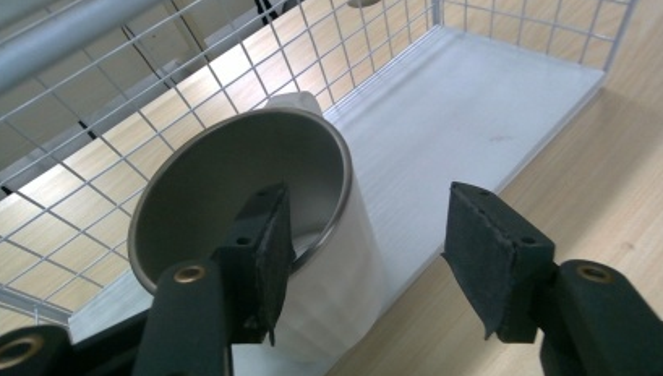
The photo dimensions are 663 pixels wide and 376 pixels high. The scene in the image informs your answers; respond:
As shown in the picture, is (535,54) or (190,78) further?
(190,78)

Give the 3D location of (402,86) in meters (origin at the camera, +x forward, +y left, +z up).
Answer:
(0.301, -0.061, 0.087)

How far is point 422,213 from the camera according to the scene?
0.222 meters

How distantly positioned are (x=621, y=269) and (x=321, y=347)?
166 mm

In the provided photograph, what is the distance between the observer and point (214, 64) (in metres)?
0.429

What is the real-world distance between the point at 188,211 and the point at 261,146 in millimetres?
47

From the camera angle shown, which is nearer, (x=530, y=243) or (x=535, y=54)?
(x=530, y=243)

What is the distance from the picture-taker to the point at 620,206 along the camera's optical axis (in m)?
0.207

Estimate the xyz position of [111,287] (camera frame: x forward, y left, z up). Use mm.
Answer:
(260, 163, -74)

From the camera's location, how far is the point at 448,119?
0.265 metres

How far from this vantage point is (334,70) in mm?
353

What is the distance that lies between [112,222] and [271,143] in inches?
8.48

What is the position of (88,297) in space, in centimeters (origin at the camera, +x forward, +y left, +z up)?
(26.8, 18.5, -8.3)

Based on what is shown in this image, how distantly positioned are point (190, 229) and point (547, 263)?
0.491 feet

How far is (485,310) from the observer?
0.272 feet

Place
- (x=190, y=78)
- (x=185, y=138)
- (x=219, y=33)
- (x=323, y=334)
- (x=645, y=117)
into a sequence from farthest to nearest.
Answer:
(x=219, y=33)
(x=190, y=78)
(x=185, y=138)
(x=645, y=117)
(x=323, y=334)

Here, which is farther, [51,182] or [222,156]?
[51,182]

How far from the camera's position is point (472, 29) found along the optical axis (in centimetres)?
34.0

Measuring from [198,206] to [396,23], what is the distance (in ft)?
1.016

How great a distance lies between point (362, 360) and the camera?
0.633 feet

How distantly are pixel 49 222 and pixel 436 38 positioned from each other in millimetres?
405

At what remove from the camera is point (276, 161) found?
0.602ft

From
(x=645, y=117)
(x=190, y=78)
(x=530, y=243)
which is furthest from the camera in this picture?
(x=190, y=78)
